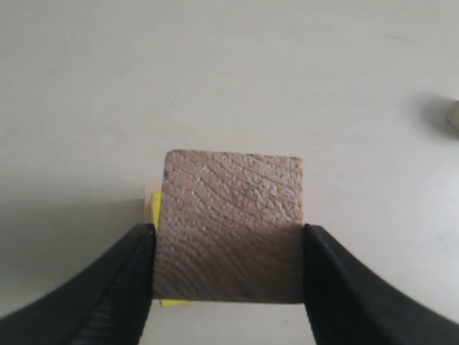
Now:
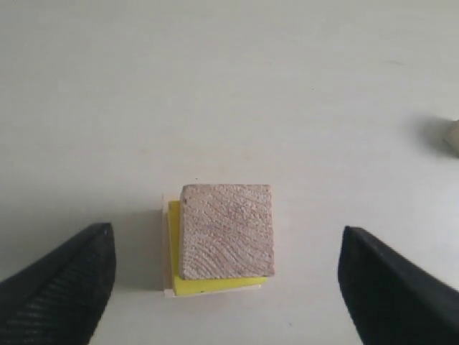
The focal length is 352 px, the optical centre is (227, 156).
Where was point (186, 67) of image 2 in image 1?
[170, 39]
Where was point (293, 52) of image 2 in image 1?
[288, 25]
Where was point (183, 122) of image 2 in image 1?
[167, 101]
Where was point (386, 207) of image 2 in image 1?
[388, 193]
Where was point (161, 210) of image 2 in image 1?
[142, 200]
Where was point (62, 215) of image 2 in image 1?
[27, 206]
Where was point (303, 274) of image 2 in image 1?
hidden
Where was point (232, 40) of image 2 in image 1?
[220, 9]
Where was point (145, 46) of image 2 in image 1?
[123, 14]
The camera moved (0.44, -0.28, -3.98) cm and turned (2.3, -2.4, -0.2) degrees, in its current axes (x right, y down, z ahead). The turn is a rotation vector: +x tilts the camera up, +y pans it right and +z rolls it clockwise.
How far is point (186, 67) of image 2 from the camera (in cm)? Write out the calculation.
In image 1: (170, 39)
Lens distortion: small
With the camera's turn undone = (170, 39) rotated by (-2.3, 2.4, 0.2) degrees = (186, 55)
Parallax in y = 55 - 67 = -12 px
Pixels from centre = 55 - 156 = -101 px
Depth = (focal length * move down - pixels from centre * move ahead) / parallax = (352 * (-0.28) - (-101) * (-3.98)) / (-12) = (-98.56 - 401.98) / (-12) = -500.54 / (-12) = 41.7 cm
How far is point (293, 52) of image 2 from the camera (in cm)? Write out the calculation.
In image 1: (288, 25)
Lens distortion: small
With the camera's turn undone = (288, 25) rotated by (-2.3, 2.4, 0.2) degrees = (303, 40)
Parallax in y = 40 - 52 = -12 px
Pixels from centre = 40 - 156 = -116 px
Depth = (focal length * move down - pixels from centre * move ahead) / parallax = (352 * (-0.28) - (-116) * (-3.98)) / (-12) = (-98.56 - 461.68) / (-12) = -560.24 / (-12) = 46.7 cm
